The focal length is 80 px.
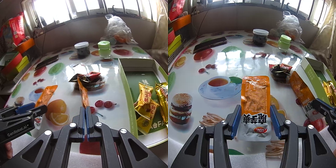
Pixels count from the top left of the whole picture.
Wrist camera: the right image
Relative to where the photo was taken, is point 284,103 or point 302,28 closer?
point 284,103

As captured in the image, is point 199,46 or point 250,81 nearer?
point 250,81

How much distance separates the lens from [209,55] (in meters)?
0.251

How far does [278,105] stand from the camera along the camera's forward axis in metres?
0.161

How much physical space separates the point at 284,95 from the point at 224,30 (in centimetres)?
56.3

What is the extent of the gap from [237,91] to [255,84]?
0.049 meters

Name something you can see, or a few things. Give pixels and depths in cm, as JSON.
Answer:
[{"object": "phone", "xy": [210, 44], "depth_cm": 28.9}, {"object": "green box", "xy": [312, 72], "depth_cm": 20.2}]

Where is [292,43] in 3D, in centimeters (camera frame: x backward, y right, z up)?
(-40.1, 24.3, 25.0)

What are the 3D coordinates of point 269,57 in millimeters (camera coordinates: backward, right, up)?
(-268, 62, 97)

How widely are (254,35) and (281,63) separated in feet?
0.565

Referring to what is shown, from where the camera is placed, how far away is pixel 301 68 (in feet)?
0.835

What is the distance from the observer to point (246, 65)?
8.96 inches

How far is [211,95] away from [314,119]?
240 mm

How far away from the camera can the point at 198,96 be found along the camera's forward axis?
155mm

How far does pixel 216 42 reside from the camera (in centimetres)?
29.9

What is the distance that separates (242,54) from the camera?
0.263 m

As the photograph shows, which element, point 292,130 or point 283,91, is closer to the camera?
point 292,130

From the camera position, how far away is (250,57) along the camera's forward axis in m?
0.252
